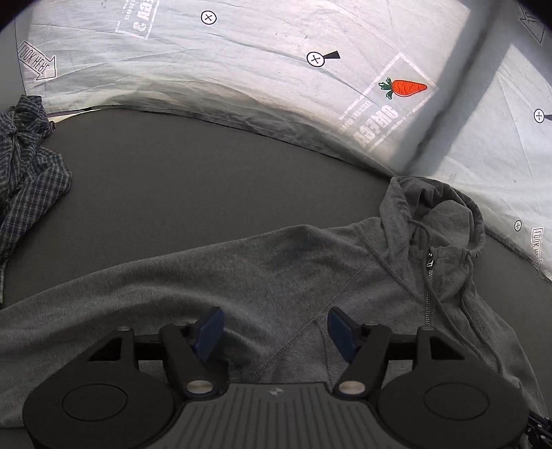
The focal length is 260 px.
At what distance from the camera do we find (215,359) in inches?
7.11

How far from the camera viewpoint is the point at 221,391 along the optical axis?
60mm

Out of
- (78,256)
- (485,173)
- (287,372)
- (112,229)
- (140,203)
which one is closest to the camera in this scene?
(287,372)

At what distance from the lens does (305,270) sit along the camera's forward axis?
0.812 feet

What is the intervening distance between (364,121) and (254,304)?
353 millimetres

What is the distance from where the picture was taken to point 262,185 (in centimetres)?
33.3

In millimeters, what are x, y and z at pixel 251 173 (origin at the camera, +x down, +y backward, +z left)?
(-107, -344, 34)

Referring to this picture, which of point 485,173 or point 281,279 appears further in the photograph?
point 485,173

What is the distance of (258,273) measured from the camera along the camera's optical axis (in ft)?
0.82

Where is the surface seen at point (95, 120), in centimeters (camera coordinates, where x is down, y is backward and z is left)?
(-25.9, -36.9, 36.0)

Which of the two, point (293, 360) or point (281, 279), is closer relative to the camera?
point (293, 360)

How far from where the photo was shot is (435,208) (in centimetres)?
35.2

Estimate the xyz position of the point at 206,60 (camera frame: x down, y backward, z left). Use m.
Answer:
(-0.337, -0.352, 0.124)

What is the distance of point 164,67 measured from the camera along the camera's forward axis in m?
0.36

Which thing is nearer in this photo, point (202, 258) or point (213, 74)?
point (202, 258)

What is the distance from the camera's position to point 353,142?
0.41 meters

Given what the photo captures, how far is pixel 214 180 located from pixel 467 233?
0.39 m

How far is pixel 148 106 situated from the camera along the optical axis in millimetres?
401

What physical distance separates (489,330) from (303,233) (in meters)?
0.29

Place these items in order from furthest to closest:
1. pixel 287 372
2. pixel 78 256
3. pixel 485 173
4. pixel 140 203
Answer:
pixel 485 173 → pixel 140 203 → pixel 78 256 → pixel 287 372

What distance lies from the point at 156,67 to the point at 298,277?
47.0 centimetres

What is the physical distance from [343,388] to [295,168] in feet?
1.16

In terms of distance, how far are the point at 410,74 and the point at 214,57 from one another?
324 millimetres
